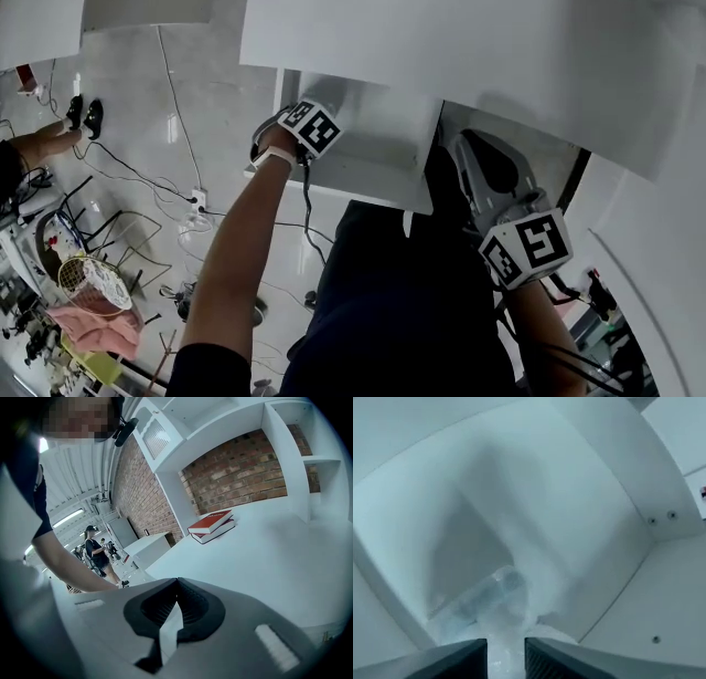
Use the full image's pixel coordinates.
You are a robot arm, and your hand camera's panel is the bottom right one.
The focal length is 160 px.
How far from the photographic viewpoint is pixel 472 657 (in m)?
0.07

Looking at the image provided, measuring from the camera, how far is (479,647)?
0.252ft

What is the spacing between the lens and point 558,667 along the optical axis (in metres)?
0.06

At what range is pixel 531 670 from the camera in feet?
0.27

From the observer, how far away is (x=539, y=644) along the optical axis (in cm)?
8.1

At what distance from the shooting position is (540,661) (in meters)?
0.07

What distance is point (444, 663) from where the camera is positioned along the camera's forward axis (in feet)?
0.17
